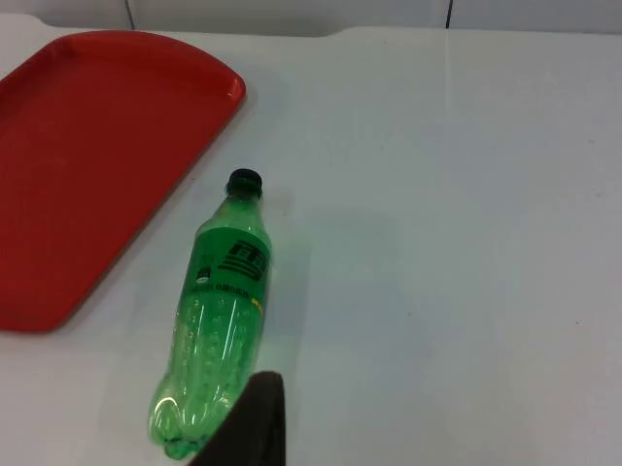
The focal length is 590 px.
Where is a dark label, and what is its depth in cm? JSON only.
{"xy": [235, 265], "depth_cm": 42.4}
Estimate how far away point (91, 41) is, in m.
0.68
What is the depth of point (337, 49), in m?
0.70
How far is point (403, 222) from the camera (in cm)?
52.2
